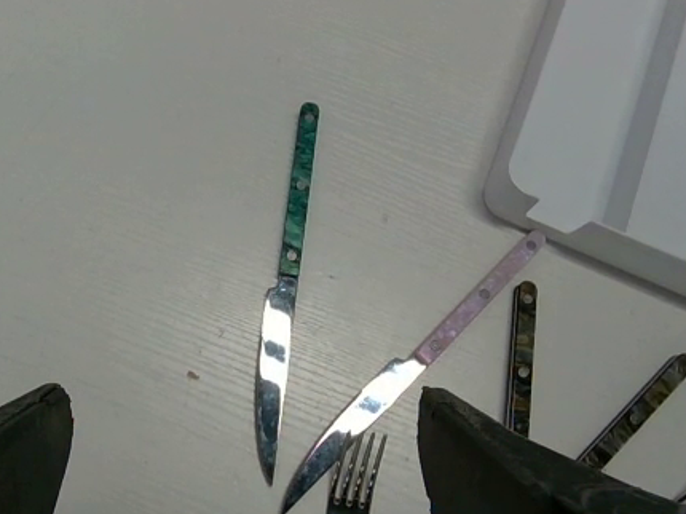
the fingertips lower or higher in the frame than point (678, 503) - higher
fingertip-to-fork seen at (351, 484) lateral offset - right 0.05 m
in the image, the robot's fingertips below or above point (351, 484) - above
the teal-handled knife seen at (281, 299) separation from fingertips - 0.22 m
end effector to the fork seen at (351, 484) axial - 0.07 m
